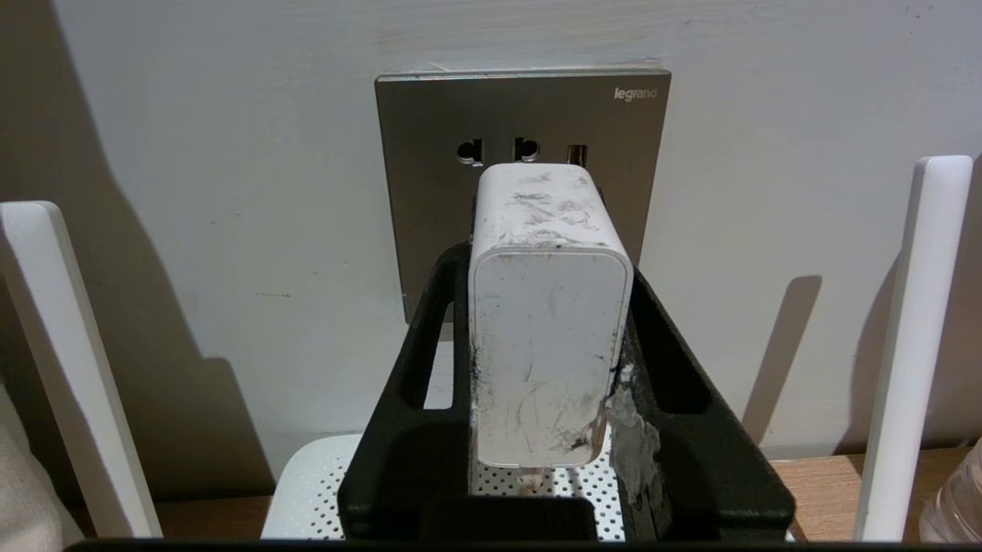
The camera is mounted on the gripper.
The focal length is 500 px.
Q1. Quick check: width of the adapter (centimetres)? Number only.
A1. 3.0

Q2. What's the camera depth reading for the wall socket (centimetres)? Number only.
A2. 15.6

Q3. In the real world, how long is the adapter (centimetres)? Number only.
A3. 7.1

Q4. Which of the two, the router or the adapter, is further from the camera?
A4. router

